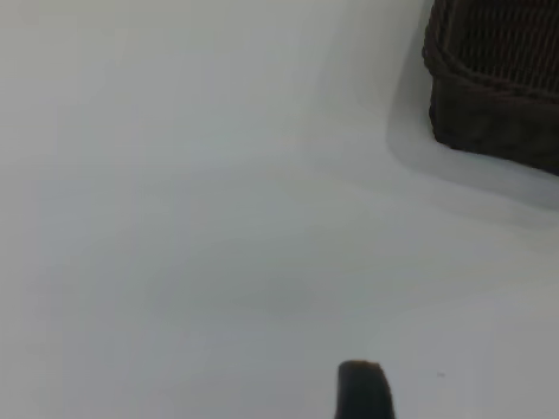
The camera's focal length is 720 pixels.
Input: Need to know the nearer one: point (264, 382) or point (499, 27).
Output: point (264, 382)
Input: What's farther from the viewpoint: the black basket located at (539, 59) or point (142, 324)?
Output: black basket located at (539, 59)
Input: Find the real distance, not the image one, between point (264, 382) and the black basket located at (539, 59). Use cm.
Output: 33.9
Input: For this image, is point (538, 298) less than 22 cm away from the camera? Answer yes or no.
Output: no
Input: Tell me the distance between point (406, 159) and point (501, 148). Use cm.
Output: 6.9
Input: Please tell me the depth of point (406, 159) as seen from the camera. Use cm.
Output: 56.4
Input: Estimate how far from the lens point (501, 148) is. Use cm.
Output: 54.0
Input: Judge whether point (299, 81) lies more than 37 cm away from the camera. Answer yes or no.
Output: yes
